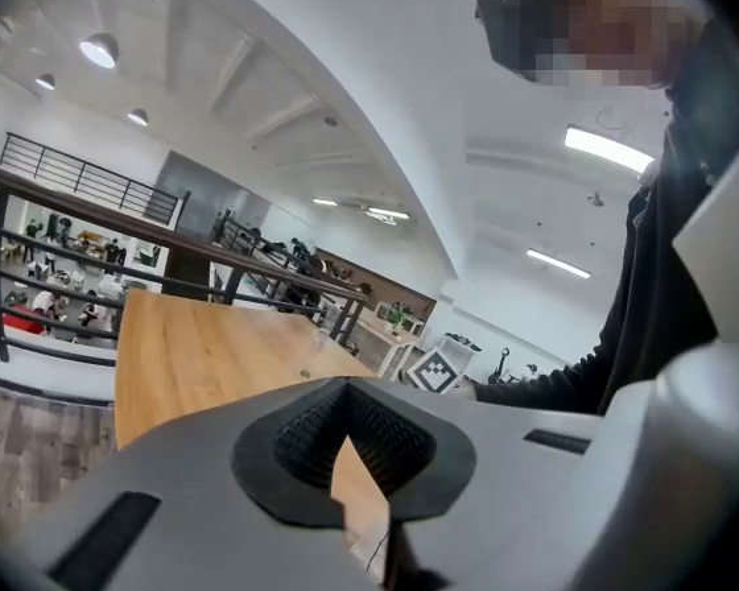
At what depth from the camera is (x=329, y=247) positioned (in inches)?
238.38

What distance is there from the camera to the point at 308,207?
6.054m

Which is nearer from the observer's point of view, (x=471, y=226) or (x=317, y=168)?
(x=471, y=226)

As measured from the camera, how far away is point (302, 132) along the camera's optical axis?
10.232ft

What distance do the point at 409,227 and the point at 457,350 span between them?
3170mm

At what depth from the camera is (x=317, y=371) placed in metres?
0.706

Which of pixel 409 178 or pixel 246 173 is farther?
pixel 246 173

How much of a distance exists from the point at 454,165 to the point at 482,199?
1240mm

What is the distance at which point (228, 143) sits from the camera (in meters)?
3.540

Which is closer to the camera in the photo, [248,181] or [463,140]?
[463,140]

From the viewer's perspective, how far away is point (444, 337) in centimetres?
418.9

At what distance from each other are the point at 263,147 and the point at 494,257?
20.830ft

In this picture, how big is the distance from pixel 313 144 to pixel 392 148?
336.6cm

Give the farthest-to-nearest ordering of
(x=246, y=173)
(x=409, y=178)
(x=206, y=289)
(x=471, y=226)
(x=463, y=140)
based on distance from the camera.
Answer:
(x=246, y=173) > (x=471, y=226) > (x=463, y=140) > (x=409, y=178) > (x=206, y=289)

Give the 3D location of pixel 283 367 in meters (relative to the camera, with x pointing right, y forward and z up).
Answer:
(-0.290, 0.627, -0.250)

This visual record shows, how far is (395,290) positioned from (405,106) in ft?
13.706

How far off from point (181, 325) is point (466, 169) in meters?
3.293

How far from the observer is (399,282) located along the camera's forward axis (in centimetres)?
501.8

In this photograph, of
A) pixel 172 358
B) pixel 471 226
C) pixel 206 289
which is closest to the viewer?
pixel 172 358

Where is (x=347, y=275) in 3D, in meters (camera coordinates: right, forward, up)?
(-0.630, 5.746, 0.594)

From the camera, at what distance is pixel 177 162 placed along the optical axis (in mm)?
2985

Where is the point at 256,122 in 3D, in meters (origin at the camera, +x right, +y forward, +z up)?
(-2.423, 3.074, 3.840)

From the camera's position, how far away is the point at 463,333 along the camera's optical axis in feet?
13.823
